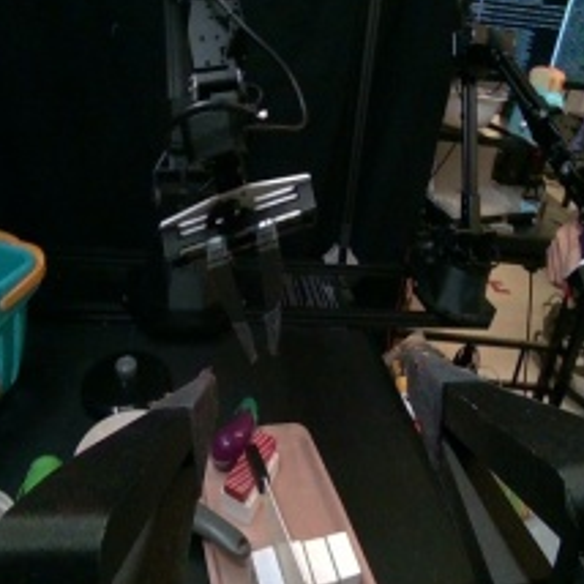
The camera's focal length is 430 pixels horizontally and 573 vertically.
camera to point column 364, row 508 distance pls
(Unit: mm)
~466mm.
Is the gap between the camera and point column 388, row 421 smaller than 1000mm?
Yes.
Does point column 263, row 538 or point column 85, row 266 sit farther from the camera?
Point column 85, row 266.
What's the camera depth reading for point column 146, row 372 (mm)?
~564mm.
